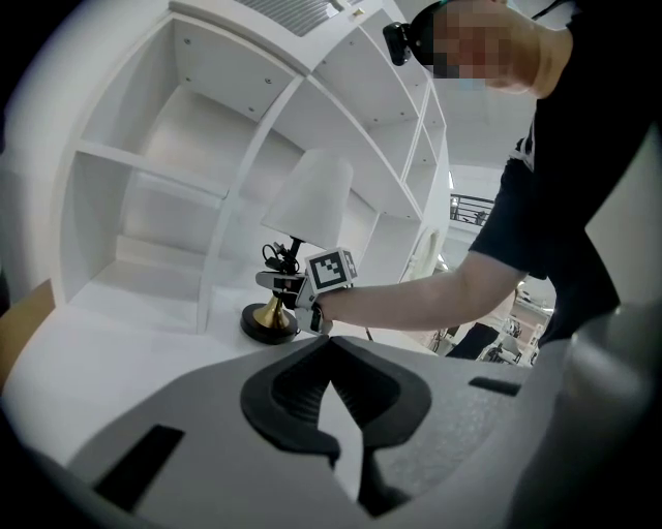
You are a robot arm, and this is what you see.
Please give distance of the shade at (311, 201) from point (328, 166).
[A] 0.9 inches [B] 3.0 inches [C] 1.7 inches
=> B
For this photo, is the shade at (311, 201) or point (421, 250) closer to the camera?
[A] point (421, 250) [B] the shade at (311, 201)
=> B
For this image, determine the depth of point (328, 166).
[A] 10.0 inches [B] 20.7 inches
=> A
